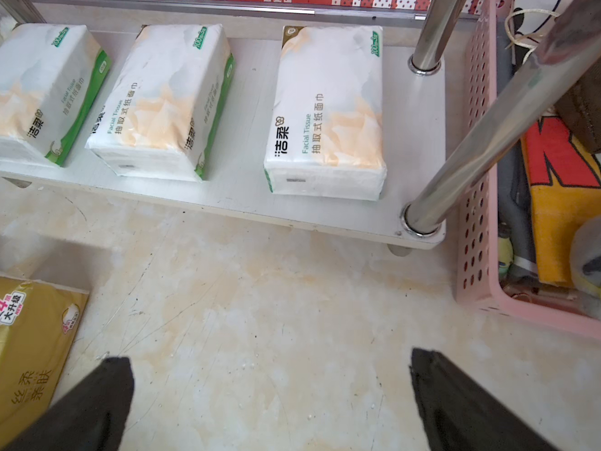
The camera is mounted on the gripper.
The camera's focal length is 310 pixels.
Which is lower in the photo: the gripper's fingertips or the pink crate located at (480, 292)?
the gripper's fingertips
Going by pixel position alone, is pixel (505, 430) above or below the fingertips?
below
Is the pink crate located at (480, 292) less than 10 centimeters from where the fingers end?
no
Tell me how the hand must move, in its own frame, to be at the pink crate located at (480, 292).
16.0 centimeters to the right, then 7.2 centimeters down, then 12.1 centimeters forward
